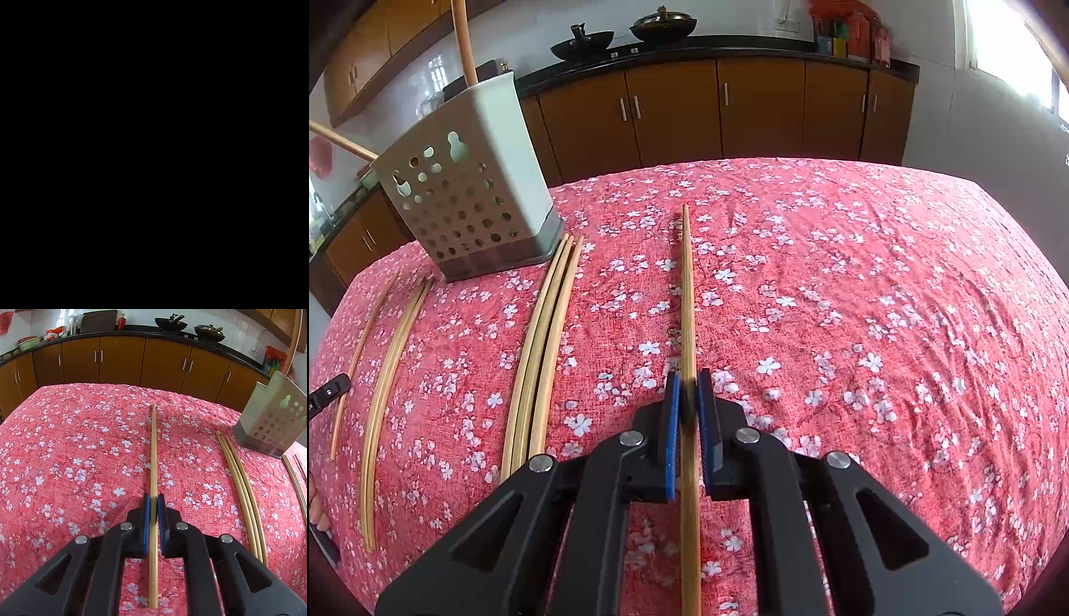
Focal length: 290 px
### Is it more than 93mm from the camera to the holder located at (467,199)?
Yes.

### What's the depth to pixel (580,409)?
126mm.

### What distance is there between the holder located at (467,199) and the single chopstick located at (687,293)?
169mm.

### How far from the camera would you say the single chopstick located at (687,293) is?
161mm.

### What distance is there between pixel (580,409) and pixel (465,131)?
175mm.

